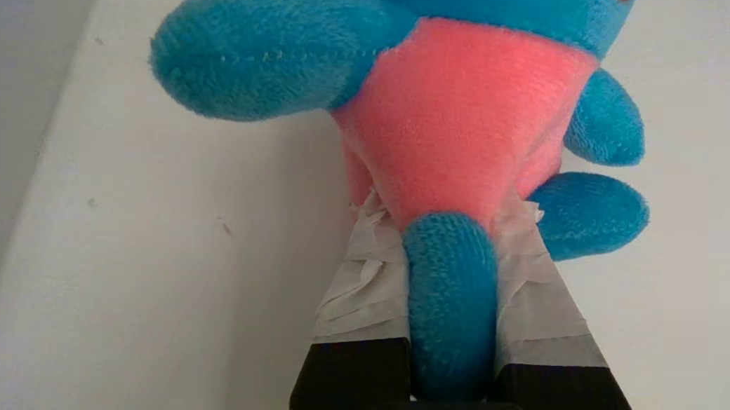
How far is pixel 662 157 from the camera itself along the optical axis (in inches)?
8.46

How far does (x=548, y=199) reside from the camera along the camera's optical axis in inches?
5.28

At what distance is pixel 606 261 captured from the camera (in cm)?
18.4

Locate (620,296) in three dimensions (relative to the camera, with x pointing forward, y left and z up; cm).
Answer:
(17.7, -10.3, -3.7)

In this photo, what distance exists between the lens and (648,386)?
0.161 metres

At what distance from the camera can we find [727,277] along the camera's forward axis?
18.6cm

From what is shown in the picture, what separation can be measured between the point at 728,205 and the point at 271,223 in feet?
0.697

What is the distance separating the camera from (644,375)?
0.533ft

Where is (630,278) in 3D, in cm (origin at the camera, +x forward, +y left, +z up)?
(18.1, -11.0, -3.0)

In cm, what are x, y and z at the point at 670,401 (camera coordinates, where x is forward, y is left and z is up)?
(15.9, -11.2, -7.2)

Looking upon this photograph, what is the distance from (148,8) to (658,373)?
27.6 cm

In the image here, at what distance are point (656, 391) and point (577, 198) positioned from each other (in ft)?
0.287

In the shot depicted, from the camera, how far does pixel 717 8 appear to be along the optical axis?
28.3 centimetres

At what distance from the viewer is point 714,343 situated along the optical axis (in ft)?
0.562

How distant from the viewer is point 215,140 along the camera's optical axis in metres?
0.204

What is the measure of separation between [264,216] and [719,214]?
207mm
